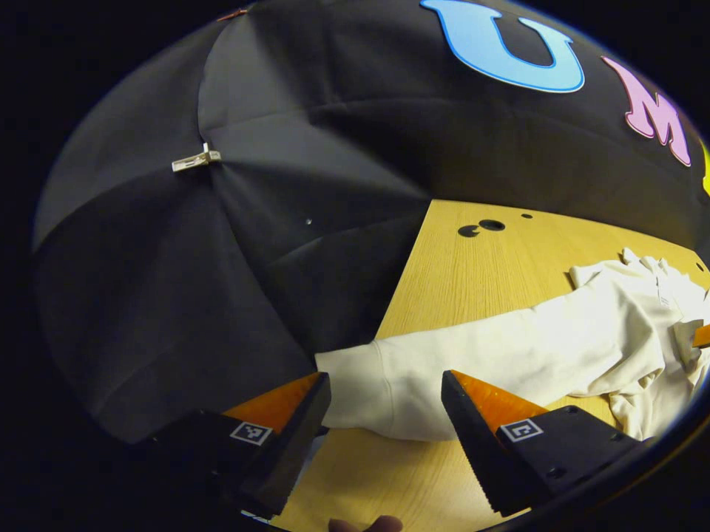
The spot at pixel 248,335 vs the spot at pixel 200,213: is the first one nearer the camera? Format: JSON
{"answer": false}

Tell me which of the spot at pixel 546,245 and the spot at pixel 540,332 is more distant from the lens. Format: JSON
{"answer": "spot at pixel 546,245"}

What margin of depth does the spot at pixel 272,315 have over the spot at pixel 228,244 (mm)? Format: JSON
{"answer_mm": 93}

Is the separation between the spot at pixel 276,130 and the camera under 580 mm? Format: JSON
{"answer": true}

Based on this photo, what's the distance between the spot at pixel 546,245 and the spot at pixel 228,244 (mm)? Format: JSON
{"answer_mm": 592}

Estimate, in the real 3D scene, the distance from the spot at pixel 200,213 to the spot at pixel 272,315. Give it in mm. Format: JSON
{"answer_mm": 294}

